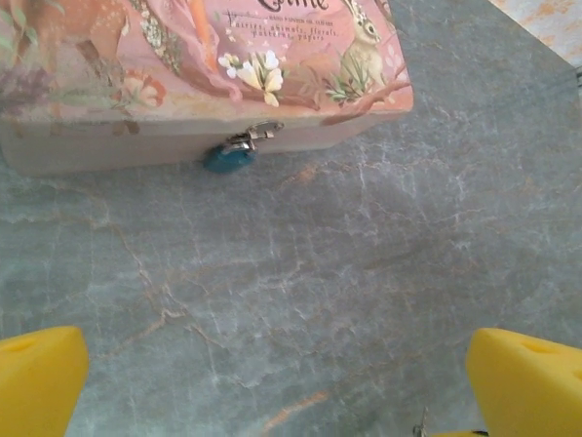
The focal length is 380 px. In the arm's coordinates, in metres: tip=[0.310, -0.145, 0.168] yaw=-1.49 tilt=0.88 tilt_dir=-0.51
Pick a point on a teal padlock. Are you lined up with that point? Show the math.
Teal padlock: at (227, 157)
Spot straight below the gripper: (130, 319)
Gap right in the picture ~ 0.041 m
Gap up in the picture ~ 0.095 m
Picture right, in the arm's axes = (cos(yaw), sin(yaw)) = (cos(-1.49), sin(-1.49)) = (0.081, -0.997)
Picture up, in the arm's axes = (-sin(yaw), cos(yaw)) = (0.997, 0.081)
Move = gap right * picture right + gap up * picture up = 0.041 * (0.081, -0.997) + 0.095 * (0.997, 0.081) = (0.098, -0.033) m
Goal = tip + move = (0.310, -0.145) + (0.098, -0.033) = (0.408, -0.178) m
Length of the move = sqrt(0.098**2 + (-0.033)**2) = 0.103 m
Lined up (within 0.02 m)? 0.103 >= 0.02, so no
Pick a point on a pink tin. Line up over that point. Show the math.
Pink tin: at (159, 57)
Spot straight below the gripper: (130, 319)
Gap right in the picture ~ -0.016 m, after correcting for the viewing angle (in raw pixels, the point is right of the landing spot)
Gap up in the picture ~ 0.118 m
Picture right, in the arm's axes = (cos(yaw), sin(yaw)) = (cos(-1.49), sin(-1.49)) = (0.081, -0.997)
Picture up, in the arm's axes = (-sin(yaw), cos(yaw)) = (0.997, 0.081)
Move = gap right * picture right + gap up * picture up = -0.016 * (0.081, -0.997) + 0.118 * (0.997, 0.081) = (0.116, 0.026) m
Goal = tip + move = (0.310, -0.145) + (0.116, 0.026) = (0.426, -0.119) m
Length of the move = sqrt(0.116**2 + 0.026**2) = 0.119 m
Lined up before the move (within 0.02 m)? 0.119 >= 0.02, so no
